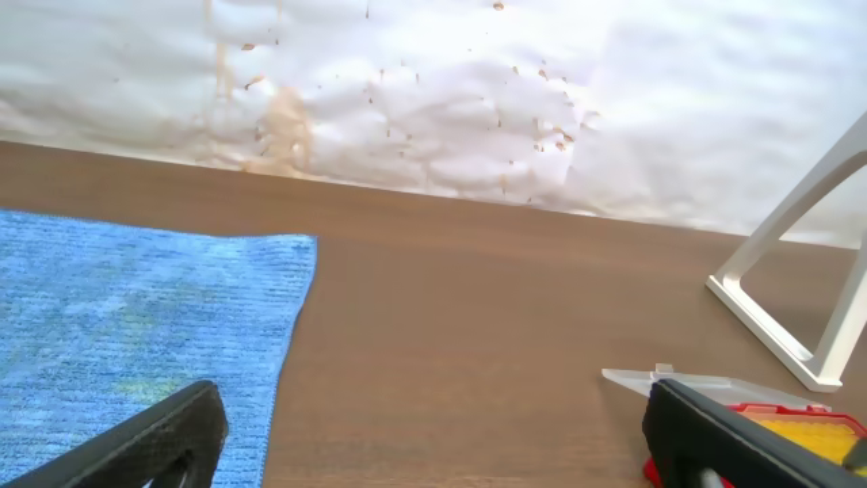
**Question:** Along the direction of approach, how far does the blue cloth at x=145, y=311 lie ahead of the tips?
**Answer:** about 19.6 cm

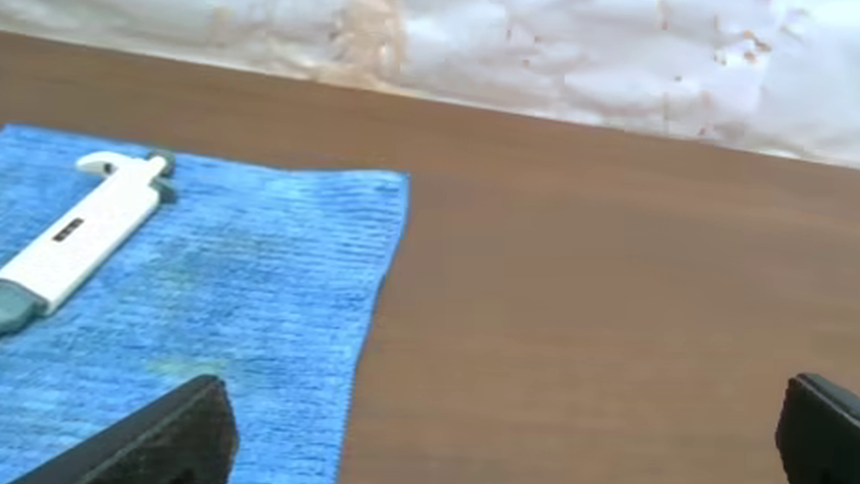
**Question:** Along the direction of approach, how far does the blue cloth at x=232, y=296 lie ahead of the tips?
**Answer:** about 19.5 cm

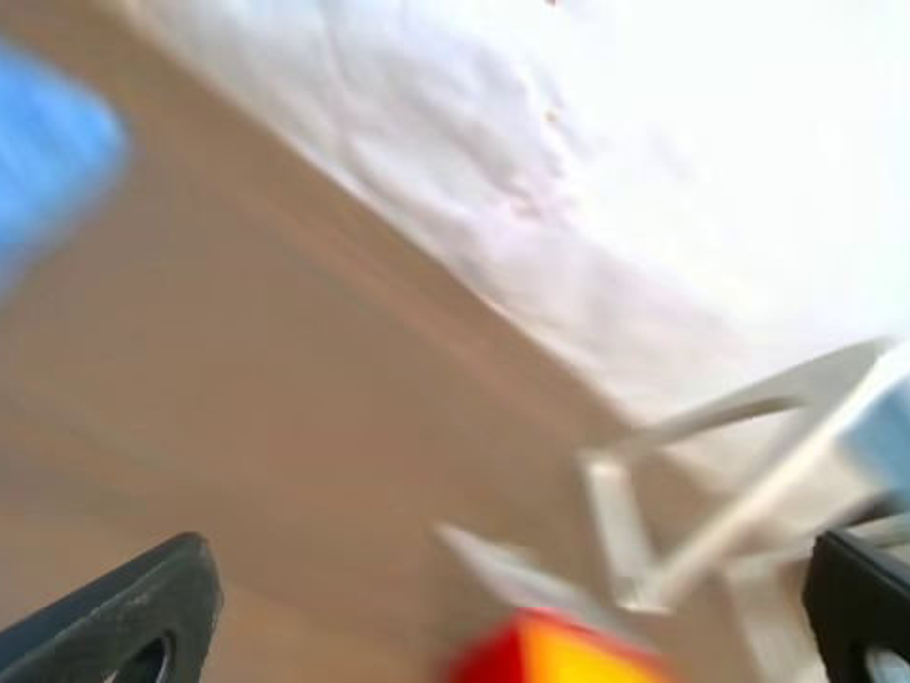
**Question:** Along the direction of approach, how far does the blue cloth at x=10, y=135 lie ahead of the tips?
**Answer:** about 23.5 cm

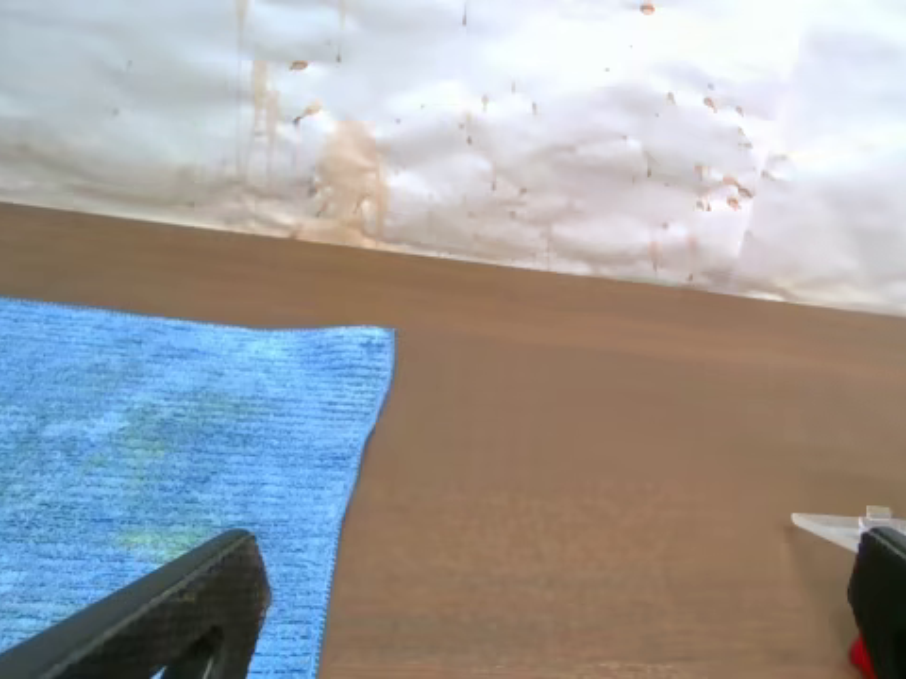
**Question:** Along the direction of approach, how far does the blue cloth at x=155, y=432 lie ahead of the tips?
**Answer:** about 19.6 cm

